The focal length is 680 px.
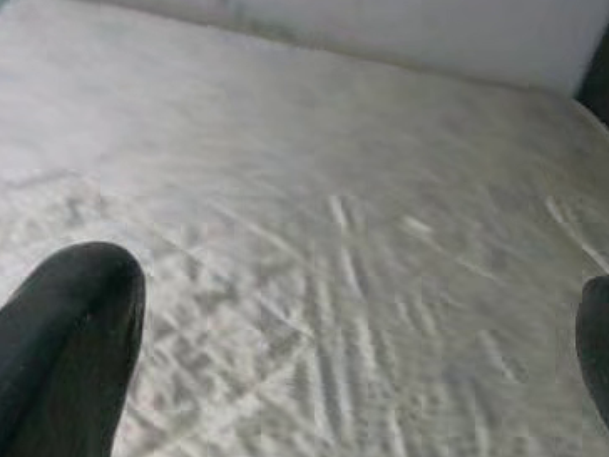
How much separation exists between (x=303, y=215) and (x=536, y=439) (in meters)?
0.386

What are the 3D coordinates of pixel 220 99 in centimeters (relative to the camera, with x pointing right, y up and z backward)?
(-13.2, 20.4, -109.2)

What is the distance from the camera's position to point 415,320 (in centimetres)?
74.0

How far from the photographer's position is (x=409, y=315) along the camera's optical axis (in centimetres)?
74.4

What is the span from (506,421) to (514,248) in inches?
13.34

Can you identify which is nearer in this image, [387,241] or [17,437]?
[17,437]

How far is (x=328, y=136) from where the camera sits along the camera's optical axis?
42.35 inches

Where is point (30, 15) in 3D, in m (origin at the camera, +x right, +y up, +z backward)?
(-0.468, 0.365, -1.193)

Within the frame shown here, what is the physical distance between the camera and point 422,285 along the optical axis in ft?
2.622

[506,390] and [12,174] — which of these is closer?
[506,390]

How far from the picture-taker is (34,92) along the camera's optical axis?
3.174 feet

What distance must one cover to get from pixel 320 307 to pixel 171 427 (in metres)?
0.224

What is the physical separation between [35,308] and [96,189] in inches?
29.92

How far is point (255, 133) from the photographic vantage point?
1.024 metres

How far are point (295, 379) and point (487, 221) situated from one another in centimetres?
46.3

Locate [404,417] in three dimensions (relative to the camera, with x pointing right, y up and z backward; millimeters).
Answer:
(92, -173, -616)

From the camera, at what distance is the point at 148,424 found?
0.548 meters

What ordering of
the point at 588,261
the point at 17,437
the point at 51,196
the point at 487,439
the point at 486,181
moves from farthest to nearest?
the point at 486,181 → the point at 588,261 → the point at 51,196 → the point at 487,439 → the point at 17,437

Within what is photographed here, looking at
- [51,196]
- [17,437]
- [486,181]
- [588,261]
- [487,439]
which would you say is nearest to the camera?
[17,437]

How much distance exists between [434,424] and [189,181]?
435 mm

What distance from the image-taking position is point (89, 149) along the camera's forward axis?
0.879 metres

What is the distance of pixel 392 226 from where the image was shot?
2.936ft

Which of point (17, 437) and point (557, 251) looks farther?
point (557, 251)
